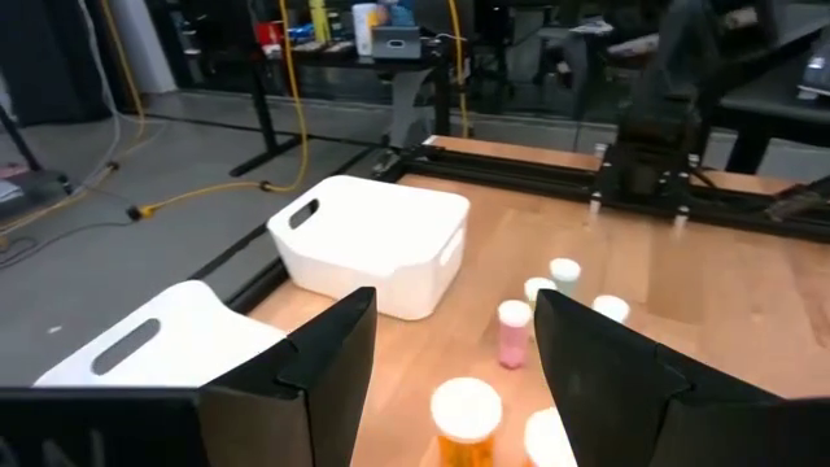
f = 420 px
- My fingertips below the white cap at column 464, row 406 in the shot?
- No
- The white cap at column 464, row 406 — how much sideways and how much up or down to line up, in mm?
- 20mm right / 145mm down
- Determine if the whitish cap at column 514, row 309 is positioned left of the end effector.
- No
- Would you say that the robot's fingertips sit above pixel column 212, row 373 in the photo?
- Yes
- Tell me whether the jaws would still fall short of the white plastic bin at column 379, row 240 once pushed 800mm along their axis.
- No
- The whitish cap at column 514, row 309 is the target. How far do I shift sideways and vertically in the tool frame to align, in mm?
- 70mm right / 124mm down
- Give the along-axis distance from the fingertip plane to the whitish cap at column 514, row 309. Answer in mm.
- About 219mm
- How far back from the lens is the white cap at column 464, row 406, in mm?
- About 279mm
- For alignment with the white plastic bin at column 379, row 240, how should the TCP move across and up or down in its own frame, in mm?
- 64mm left / 136mm down
